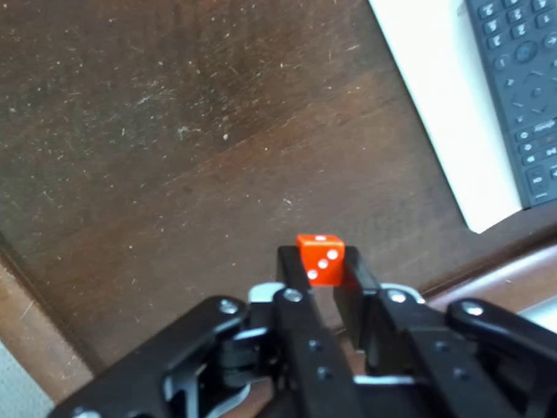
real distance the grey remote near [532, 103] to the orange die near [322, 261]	21.9 centimeters.
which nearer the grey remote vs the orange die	The orange die.
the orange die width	1.4 centimeters.
